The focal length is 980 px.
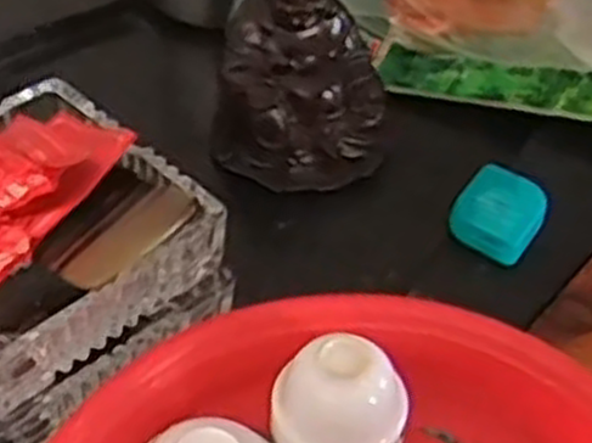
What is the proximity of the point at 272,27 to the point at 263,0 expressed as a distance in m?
0.01

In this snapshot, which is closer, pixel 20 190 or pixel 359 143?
pixel 20 190

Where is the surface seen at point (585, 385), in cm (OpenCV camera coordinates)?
(11.7, 6.6, 39.3)

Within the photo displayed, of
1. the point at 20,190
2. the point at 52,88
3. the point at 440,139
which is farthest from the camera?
the point at 440,139

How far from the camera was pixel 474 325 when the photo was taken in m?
0.41

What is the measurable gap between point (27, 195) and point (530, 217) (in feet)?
0.78

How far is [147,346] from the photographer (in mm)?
410

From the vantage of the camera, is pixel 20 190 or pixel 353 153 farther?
pixel 353 153

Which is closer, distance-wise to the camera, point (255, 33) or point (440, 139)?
point (255, 33)

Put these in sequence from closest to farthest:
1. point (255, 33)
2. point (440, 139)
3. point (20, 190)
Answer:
1. point (20, 190)
2. point (255, 33)
3. point (440, 139)

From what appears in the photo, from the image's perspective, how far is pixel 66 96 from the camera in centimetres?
45.1

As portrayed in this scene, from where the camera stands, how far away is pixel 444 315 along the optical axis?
0.41m

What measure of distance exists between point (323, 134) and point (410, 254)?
86 mm

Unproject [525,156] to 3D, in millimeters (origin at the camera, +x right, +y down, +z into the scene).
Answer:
(126, -36, 540)

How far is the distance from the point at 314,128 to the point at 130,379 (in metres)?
0.17

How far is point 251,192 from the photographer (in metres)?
0.50

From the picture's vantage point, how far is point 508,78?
0.56 metres

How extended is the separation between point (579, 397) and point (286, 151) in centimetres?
19.5

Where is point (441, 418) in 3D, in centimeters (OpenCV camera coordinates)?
(6.1, 8.1, 40.5)

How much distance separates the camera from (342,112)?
1.670 feet

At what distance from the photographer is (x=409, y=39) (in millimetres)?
578

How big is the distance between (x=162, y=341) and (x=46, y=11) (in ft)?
0.91

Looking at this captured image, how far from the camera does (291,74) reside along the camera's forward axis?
0.50 meters
